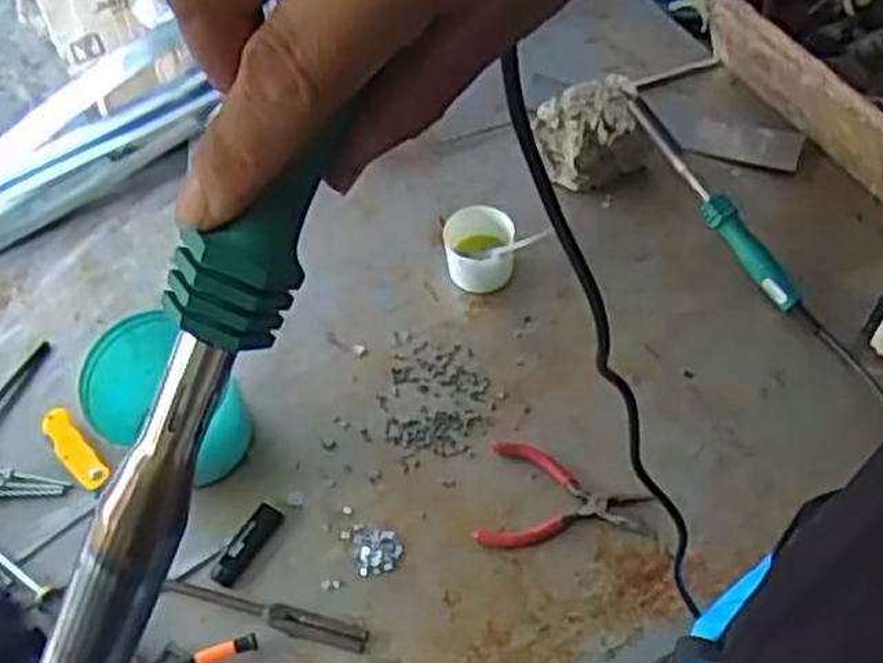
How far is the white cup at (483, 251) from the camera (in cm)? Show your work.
Opposite edges: (479, 205), (479, 297)
Real size across the line of sight ≈ 8.8 cm
Size in pixels = 297 − 205 = 92 px
Focal length ≈ 950 px
Distance = focal length × real size ÷ size in pixels = 950 × 8.8 ÷ 92 = 90.9 cm
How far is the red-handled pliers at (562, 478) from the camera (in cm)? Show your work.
Opposite edges: (474, 540), (648, 496)
Real size across the line of sight ≈ 15.4 cm
Size in pixels = √((648 − 474)² + (540 − 496)²) = 179 px
Distance = focal length × real size ÷ size in pixels = 950 × 15.4 ÷ 179 = 81.7 cm
